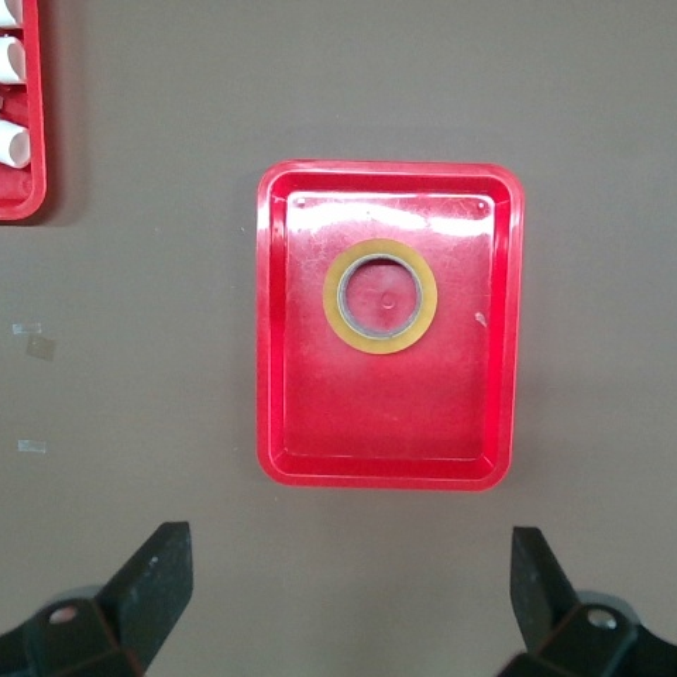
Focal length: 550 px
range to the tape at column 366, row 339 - 538mm.
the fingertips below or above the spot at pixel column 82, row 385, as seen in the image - Below.
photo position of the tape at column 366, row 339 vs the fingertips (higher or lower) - Higher.
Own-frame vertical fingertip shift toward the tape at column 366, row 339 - Up.
